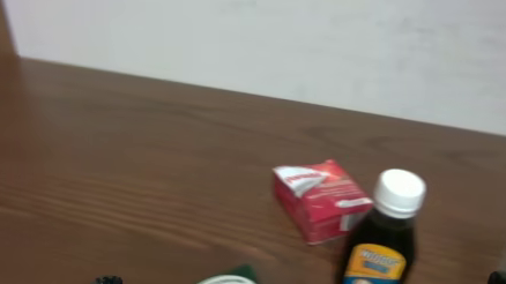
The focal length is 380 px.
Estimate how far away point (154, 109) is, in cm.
53.8
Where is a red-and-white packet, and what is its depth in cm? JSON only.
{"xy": [325, 201], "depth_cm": 34.4}
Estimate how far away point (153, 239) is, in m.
0.33
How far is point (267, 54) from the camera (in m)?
0.58
